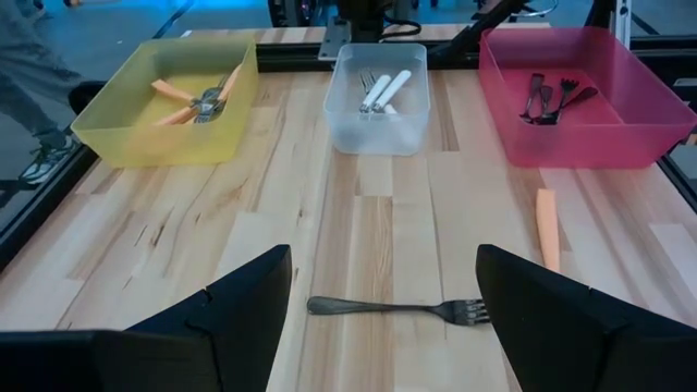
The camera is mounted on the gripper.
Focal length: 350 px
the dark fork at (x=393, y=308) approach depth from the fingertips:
6.5 in
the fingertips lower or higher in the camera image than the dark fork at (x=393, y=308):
Higher
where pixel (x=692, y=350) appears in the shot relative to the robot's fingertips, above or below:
Below
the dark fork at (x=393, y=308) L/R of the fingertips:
Right
